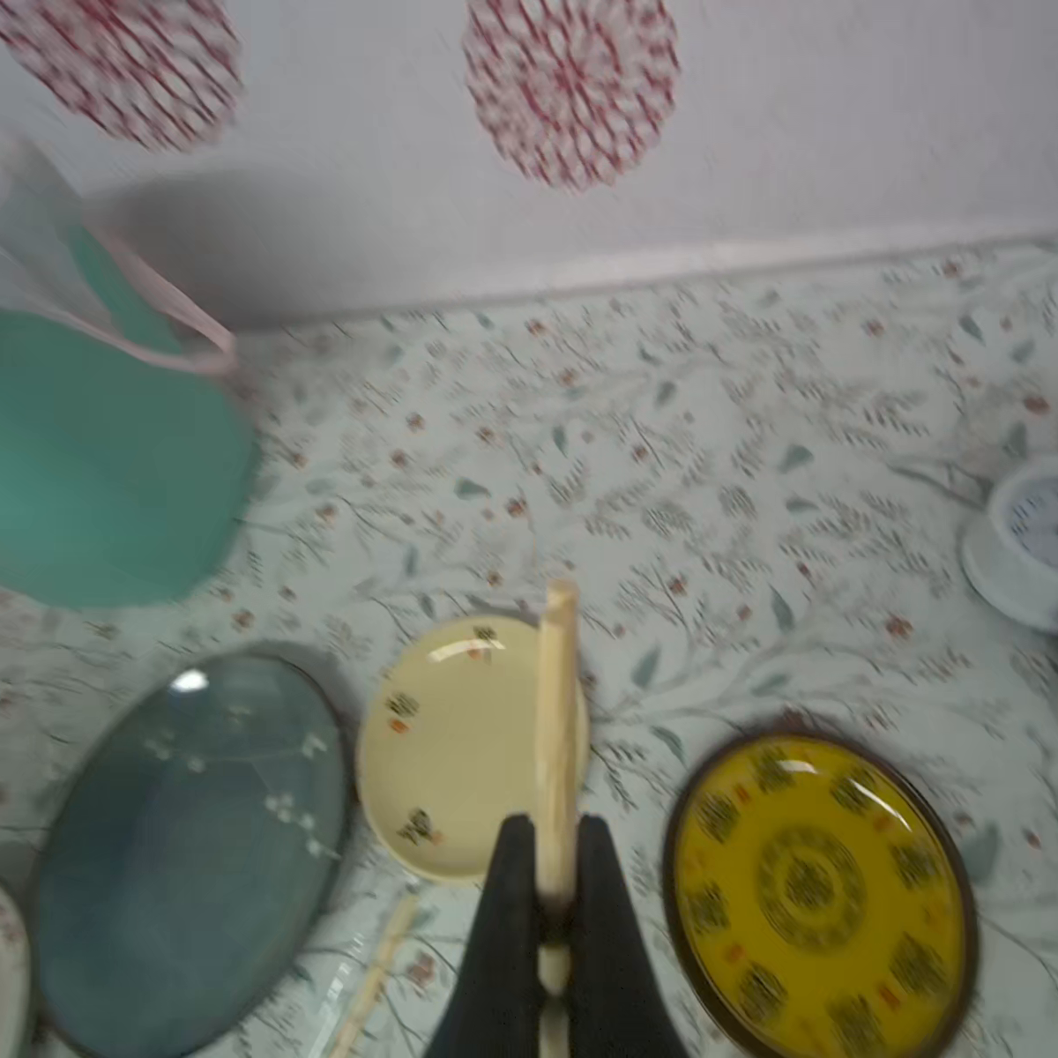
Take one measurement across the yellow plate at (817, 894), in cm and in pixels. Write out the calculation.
True span ≈ 15.6 cm
Opposite edges: (664, 894), (970, 894)
Span in the image = 970 - 664 = 306 px
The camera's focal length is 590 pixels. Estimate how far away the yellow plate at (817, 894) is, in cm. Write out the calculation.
Distance from the camera = focal length × true span / span in the image = 590 × 15.6 / 306 = 30.1 cm
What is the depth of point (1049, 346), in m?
0.469
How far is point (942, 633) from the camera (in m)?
0.375
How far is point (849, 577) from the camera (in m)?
0.404
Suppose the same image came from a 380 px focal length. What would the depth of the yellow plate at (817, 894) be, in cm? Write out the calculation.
Distance from the camera = focal length × true span / span in the image = 380 × 15.6 / 306 = 19.4 cm
